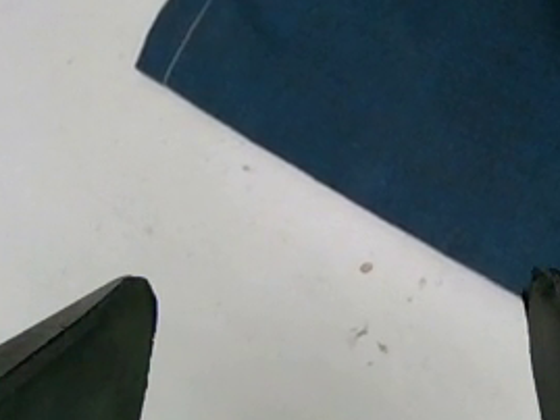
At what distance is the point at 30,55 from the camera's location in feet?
1.377

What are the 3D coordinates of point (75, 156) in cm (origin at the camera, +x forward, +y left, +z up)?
(40.5, 9.6, 2.6)

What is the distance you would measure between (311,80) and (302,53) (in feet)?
0.041

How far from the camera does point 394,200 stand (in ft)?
1.093

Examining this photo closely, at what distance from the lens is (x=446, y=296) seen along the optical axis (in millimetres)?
324

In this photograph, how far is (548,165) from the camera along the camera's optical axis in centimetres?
30.6

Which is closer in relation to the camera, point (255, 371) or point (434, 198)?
point (434, 198)

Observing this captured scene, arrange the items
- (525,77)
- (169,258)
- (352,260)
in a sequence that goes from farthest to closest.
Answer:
(169,258) > (352,260) > (525,77)

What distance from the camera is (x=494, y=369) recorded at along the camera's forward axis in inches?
12.37

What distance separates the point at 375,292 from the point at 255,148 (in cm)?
8.3

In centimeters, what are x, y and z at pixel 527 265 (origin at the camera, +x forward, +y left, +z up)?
(30.9, -9.5, -2.1)

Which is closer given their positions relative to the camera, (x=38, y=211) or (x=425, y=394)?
(x=425, y=394)

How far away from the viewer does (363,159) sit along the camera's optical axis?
34.0 centimetres

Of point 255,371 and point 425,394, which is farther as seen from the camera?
point 255,371

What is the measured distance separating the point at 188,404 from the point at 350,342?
8.3cm

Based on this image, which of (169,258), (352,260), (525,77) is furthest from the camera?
(169,258)

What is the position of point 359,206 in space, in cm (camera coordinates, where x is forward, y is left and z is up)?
(34.1, -3.3, 0.1)

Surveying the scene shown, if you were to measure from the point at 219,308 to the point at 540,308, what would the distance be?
243 mm

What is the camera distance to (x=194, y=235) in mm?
375

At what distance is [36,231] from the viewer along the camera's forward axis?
1.358 feet

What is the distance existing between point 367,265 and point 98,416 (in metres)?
0.225

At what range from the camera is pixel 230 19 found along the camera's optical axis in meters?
0.370

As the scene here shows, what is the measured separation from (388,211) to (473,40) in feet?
0.252
